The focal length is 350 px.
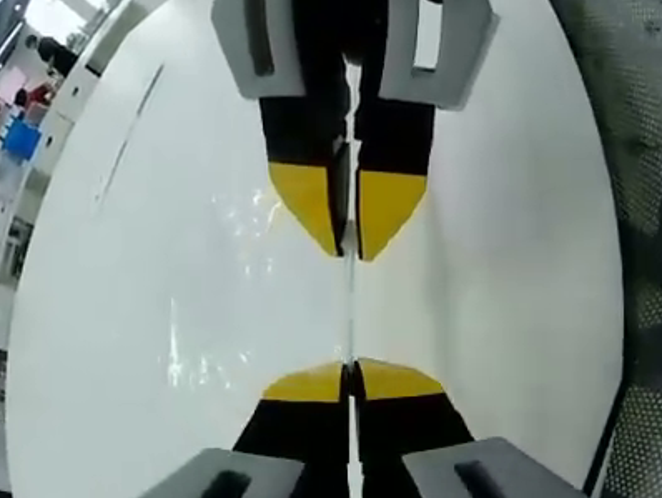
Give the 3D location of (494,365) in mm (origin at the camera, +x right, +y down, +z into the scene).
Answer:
(76, 58, 148)

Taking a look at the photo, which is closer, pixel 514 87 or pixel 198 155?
pixel 514 87

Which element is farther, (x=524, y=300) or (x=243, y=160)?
(x=243, y=160)

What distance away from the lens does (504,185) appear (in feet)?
0.56

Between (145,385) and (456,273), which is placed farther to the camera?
(145,385)

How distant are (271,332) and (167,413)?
0.443 feet

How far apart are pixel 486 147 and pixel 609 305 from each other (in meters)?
0.11

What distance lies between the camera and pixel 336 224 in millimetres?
133

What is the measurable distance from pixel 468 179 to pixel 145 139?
438mm

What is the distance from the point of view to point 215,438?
217 millimetres

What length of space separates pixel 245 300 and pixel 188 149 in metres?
0.20

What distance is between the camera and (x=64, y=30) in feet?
10.16

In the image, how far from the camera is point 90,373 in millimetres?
339

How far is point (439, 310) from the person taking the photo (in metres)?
0.17

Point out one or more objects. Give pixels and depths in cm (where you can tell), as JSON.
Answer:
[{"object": "white table", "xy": [135, 298], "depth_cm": 31.9}, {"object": "clear plastic zip bag", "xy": [350, 303]}]

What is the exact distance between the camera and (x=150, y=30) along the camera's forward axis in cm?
72.9

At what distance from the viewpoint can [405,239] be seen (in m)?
0.19

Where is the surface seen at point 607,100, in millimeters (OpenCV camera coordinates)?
(155, -76, 138)
